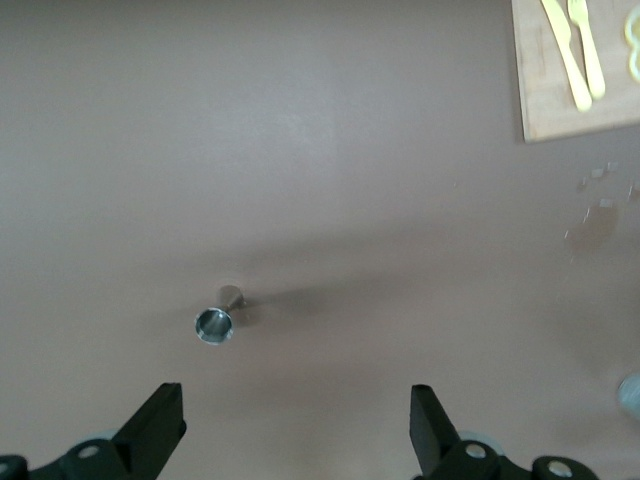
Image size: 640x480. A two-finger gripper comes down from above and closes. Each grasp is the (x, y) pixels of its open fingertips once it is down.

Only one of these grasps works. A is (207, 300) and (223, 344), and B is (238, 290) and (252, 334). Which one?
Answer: A

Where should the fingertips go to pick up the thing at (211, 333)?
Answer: [[194, 311], [238, 332]]

